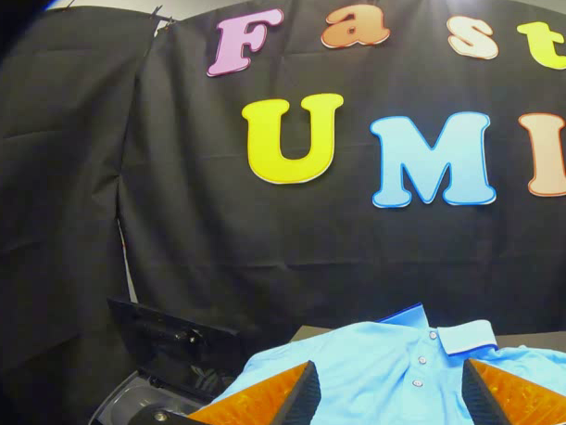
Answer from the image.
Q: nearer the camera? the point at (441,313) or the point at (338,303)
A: the point at (441,313)
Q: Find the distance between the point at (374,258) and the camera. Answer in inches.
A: 32.9 inches
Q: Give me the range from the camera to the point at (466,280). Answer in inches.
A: 28.1 inches
